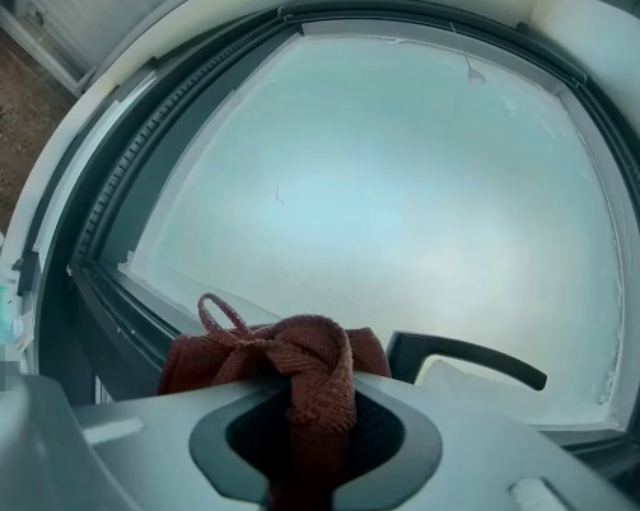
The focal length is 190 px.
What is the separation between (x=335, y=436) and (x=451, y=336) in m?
0.128

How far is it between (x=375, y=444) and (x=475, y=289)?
154 millimetres

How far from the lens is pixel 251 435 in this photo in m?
0.055

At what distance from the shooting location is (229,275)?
190mm

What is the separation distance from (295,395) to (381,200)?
18.1 centimetres

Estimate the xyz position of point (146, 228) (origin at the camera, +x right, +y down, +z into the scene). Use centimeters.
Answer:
(-27.6, -5.1, 24.8)

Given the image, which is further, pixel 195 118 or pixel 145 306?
pixel 195 118

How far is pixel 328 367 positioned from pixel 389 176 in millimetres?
194

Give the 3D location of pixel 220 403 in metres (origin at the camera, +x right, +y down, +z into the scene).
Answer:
(-0.040, 0.057, 0.058)

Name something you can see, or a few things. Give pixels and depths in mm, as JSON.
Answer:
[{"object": "handle", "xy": [467, 355], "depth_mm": 98}, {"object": "cloth", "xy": [283, 351], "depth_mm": 81}]

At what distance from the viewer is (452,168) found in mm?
188

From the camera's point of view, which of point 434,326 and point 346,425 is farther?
point 434,326

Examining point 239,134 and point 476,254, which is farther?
point 239,134

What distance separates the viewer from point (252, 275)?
18.5 cm

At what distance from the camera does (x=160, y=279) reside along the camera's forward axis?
0.210 metres

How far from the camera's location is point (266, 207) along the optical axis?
0.209m

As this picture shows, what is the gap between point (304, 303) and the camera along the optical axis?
166 mm

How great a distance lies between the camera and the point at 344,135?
0.227m
